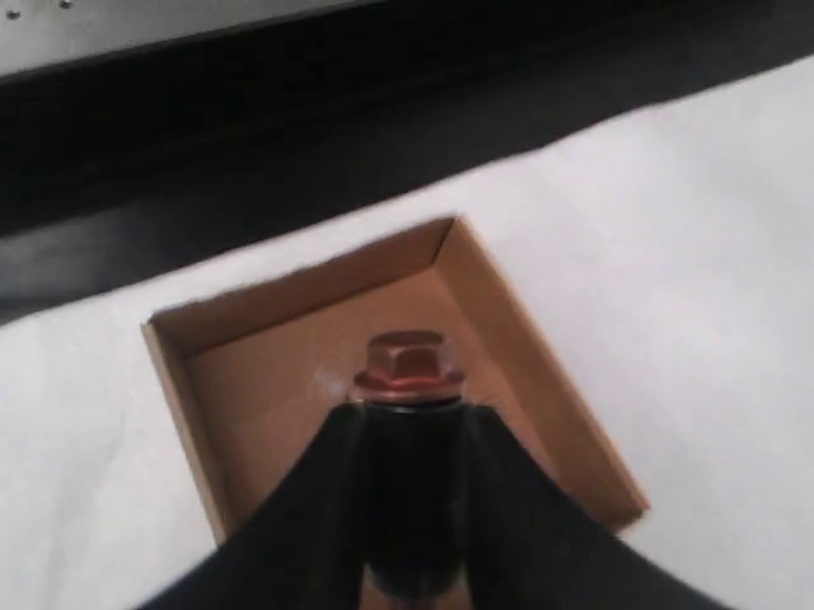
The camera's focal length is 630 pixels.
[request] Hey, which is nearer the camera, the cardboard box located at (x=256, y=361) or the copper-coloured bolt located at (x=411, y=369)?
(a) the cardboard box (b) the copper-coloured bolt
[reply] (b)
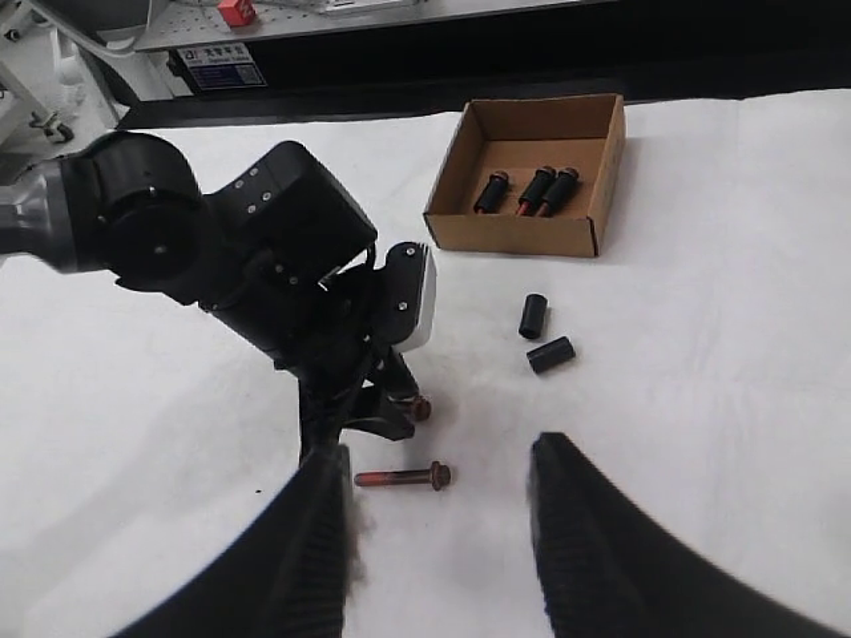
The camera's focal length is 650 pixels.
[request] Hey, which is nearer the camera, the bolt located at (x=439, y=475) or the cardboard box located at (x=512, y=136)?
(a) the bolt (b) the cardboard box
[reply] (a)
